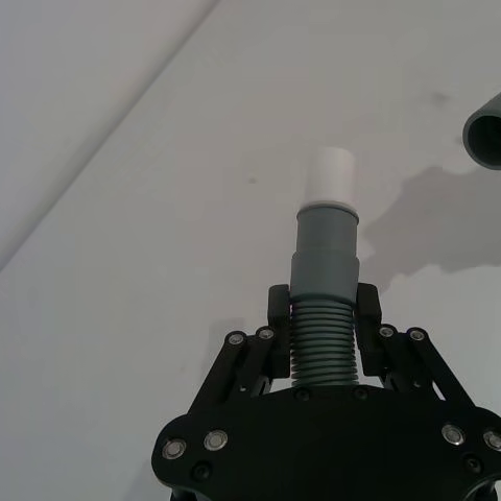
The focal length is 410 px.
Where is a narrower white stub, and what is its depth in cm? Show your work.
Pixel: (335, 175)
Edges: (307, 177), (354, 181)
Apparent size = sqrt((354 - 307)**2 + (181 - 177)**2) = 47 px
True size ~ 2.0 cm
Depth = focal length * true size / apparent size = 410 * 2.0 / 47 = 17.4 cm
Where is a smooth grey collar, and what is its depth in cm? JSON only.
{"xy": [327, 245], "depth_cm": 15.7}
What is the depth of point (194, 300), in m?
0.326
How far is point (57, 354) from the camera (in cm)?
32.3
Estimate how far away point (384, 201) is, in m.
0.340
